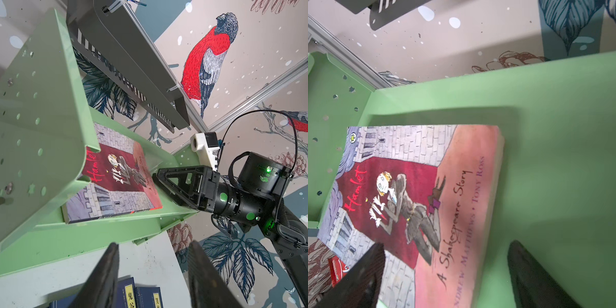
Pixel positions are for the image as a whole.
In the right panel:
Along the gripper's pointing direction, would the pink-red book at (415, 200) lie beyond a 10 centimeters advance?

no

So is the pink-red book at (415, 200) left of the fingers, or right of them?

left

